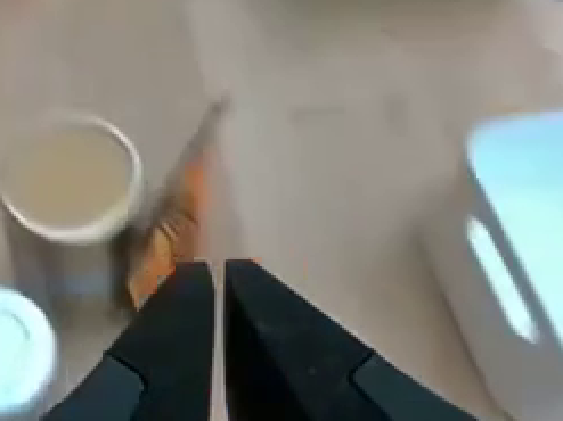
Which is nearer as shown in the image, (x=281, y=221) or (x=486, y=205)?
(x=486, y=205)

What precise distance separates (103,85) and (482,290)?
0.778 feet

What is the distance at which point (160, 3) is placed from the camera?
1.552 ft

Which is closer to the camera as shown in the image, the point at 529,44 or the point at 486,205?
the point at 486,205

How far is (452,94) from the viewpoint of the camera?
491 mm

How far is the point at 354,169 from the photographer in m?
0.448

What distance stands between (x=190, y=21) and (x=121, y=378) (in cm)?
42.9

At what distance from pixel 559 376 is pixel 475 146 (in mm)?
108

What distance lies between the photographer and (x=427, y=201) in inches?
17.67

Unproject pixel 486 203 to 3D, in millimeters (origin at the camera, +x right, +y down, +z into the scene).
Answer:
(93, -4, 371)

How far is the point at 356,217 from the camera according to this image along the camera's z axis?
17.04 inches

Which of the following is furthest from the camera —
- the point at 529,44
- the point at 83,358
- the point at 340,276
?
the point at 529,44

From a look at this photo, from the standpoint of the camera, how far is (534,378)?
1.212 ft

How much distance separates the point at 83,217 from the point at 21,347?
0.054 m

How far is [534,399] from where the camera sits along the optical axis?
1.231 feet

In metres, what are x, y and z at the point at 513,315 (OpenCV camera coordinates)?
(0.106, 0.048, 0.377)

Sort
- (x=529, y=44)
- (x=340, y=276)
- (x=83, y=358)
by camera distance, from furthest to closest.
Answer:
1. (x=529, y=44)
2. (x=340, y=276)
3. (x=83, y=358)

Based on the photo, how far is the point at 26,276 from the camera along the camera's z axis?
0.313 meters

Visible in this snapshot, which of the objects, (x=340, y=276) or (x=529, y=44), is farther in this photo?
(x=529, y=44)

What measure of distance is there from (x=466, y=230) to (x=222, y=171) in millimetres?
133

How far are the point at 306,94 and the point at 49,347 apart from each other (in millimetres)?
261

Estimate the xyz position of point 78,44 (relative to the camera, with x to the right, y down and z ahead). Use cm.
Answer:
(-12.7, -10.4, 44.2)

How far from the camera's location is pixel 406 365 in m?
0.400
